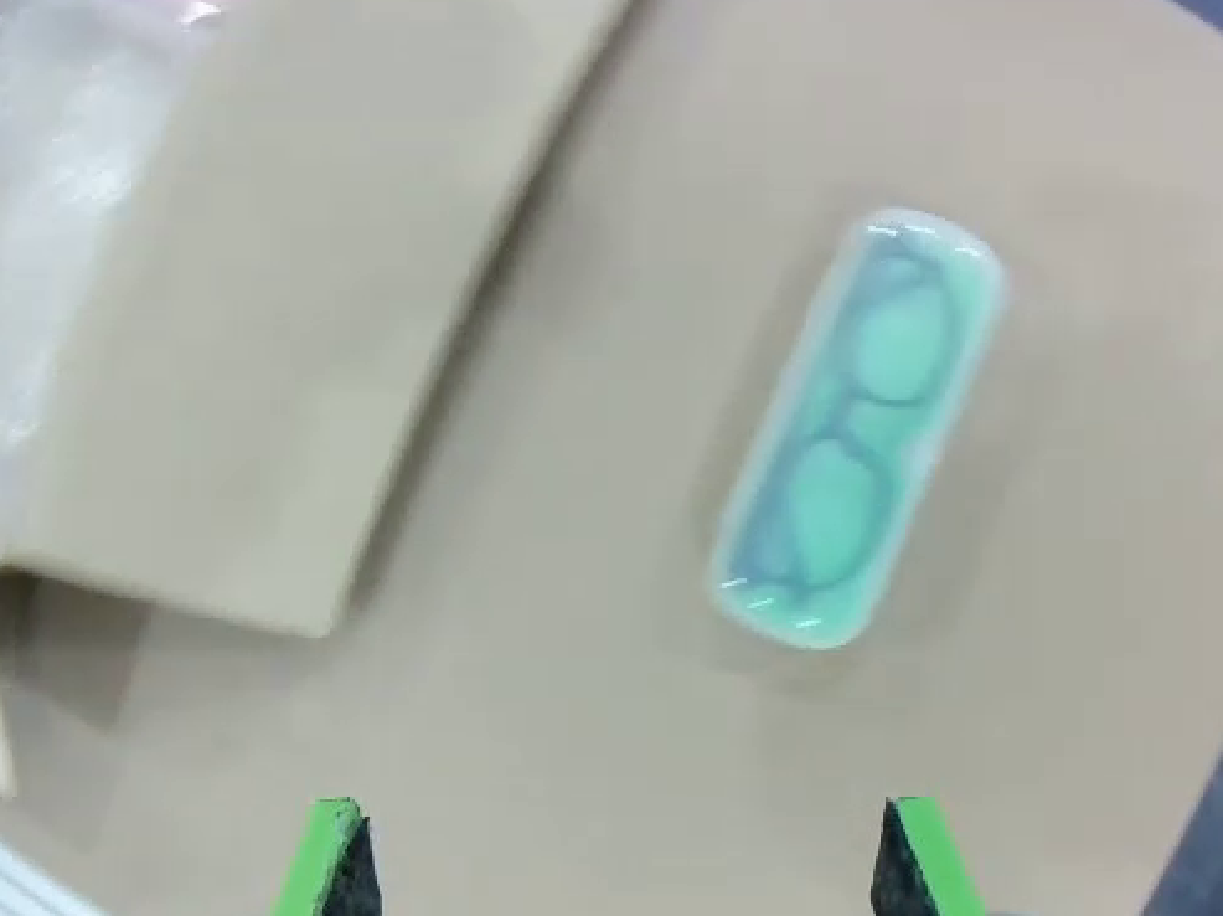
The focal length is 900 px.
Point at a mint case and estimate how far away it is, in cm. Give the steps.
Location: (857, 430)
Edges: (774, 394), (936, 463)
Span in pixels = sqrt((936 - 774)^2 + (463 - 394)^2) = 176 px
True span ≈ 6.5 cm
Distance from the camera = focal length * true span / span in pixels = 900 * 6.5 / 176 = 33.2 cm
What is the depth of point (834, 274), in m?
0.324
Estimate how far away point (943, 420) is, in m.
0.321
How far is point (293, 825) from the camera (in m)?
0.350
